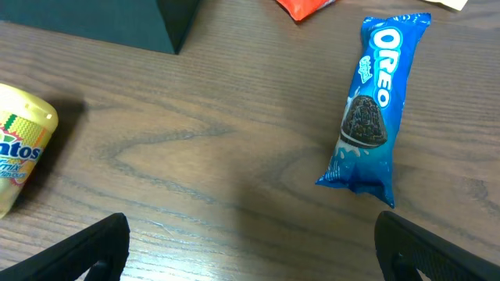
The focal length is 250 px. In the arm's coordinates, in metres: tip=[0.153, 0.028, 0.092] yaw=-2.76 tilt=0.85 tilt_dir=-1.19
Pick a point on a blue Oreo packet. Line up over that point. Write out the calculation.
Blue Oreo packet: at (371, 109)
Spot straight below the gripper: (247, 243)
Gap right in the picture ≈ 0.092 m
Gap up in the picture ≈ 0.091 m
Picture right, in the arm's axes = (cos(yaw), sin(yaw)) = (cos(-2.76), sin(-2.76)) = (-0.928, -0.372)
Picture up, in the arm's axes = (-sin(yaw), cos(yaw)) = (0.372, -0.928)
Move = gap right · picture right + gap up · picture up = 0.092 · (-0.928, -0.372) + 0.091 · (0.372, -0.928) = (-0.052, -0.119) m
New position = tip + move = (0.153, 0.028) + (-0.052, -0.119) = (0.101, -0.091) m
Length of the move = √((-0.052)² + (-0.119)²) = 0.130 m
Lined up before moving (within 0.02 m)? 0.130 ≥ 0.02, so no
